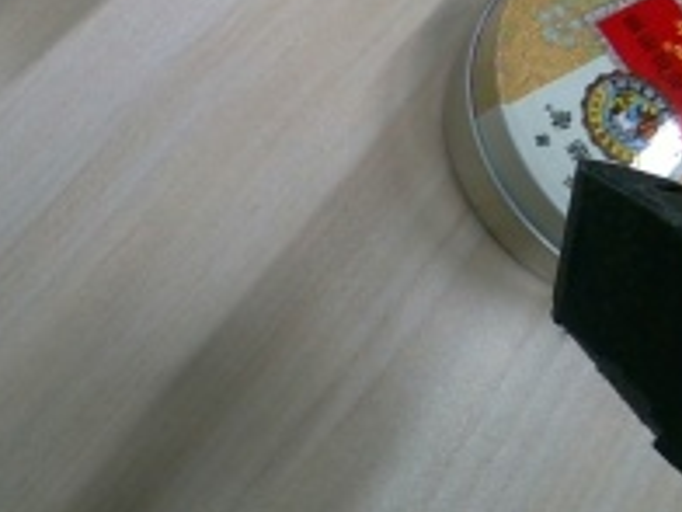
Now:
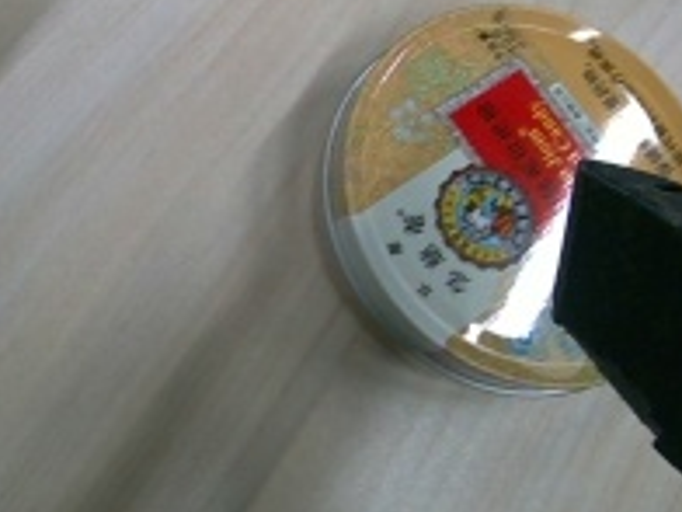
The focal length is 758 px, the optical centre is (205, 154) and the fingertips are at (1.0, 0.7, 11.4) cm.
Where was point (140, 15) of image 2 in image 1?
out of view
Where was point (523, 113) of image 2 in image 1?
[669, 28]
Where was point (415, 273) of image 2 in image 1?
[561, 166]
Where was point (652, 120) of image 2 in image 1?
out of view
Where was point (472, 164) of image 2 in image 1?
[617, 70]
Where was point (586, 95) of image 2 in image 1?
out of view
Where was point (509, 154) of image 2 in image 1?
[654, 66]
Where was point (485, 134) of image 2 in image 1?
[631, 44]
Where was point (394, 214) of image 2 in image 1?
[542, 108]
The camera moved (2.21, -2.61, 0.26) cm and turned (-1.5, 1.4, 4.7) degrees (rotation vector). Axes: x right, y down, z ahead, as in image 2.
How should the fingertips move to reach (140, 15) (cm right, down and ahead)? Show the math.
Match in image 1: out of view, so can't triangulate
Depth ≈ 16.1 cm
Right of the camera = (x - centre x) * depth / focal length = (140 - 205) * 16.1 / 758 = -1.4 cm
Down from the camera = (y - centre y) * depth / focal length = (15 - 154) * 16.1 / 758 = -3.0 cm
Offset = (right, down, depth) - fingertips = (-1.4, -3.0, 16.1) - (1.0, 0.7, 11.4) = (-2.4, -3.7, 4.7) cm
Between the fingers? no
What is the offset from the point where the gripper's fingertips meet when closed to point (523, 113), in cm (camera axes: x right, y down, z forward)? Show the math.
Match in image 1: (669, 28)
Lens distortion: small
Corrected for the turn = (669, 28) rotated by (1.5, -1.4, -4.7) degrees = (634, -27)
Shift in y = -27 - 113 = -140 px
Pixels from centre = -27 - 154 = -181 px
Depth = (focal length * move down - pixels from centre * move ahead) / shift = (758 * (-2.61) - (-181) * 0.26) / (-140) = (-1978.38 - (-47.06)) / (-140) = -1931.32 / (-140) = 13.8 cm
Right of the camera = (x - centre x) * depth / focal length = (523 - 205) * 13.8 / 758 = 5.8 cm
Down from the camera = (y - centre y) * depth / focal length = (113 - 154) * 13.8 / 758 = -0.7 cm
Offset = (right, down, depth) - fingertips = (5.8, -0.7, 13.8) - (1.0, 0.7, 11.4) = (4.8, -1.4, 2.4) cm
Between the fingers? no
